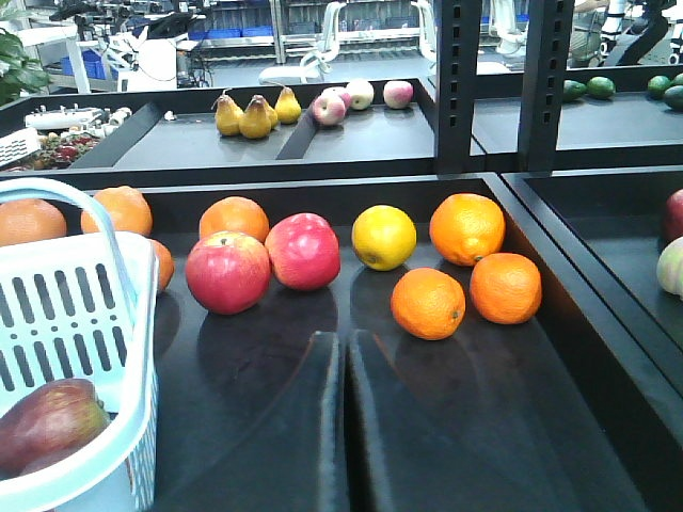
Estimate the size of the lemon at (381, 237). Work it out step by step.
True size ≈ 8.3 cm
Edge pixels: (360, 260), (406, 213)
Size in pixels = √((406 − 360)² + (260 − 213)²) = 66 px
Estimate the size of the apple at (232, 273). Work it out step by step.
True size ≈ 9.3 cm
Edge pixels: (186, 273), (270, 273)
Size in pixels = 270 − 186 = 84 px
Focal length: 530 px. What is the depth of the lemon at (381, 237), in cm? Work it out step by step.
Distance from the camera = focal length × true size ÷ size in pixels = 530 × 8.3 ÷ 66 = 66.7 cm
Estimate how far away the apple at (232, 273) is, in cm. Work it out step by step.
Distance from the camera = focal length × true size ÷ size in pixels = 530 × 9.3 ÷ 84 = 58.7 cm
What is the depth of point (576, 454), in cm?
42.3
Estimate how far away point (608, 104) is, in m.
1.346
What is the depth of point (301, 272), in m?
0.606
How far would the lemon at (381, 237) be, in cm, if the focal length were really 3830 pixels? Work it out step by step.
Distance from the camera = focal length × true size ÷ size in pixels = 3830 × 8.3 ÷ 66 = 481.7 cm
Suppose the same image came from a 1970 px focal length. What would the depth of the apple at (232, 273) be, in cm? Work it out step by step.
Distance from the camera = focal length × true size ÷ size in pixels = 1970 × 9.3 ÷ 84 = 218.1 cm
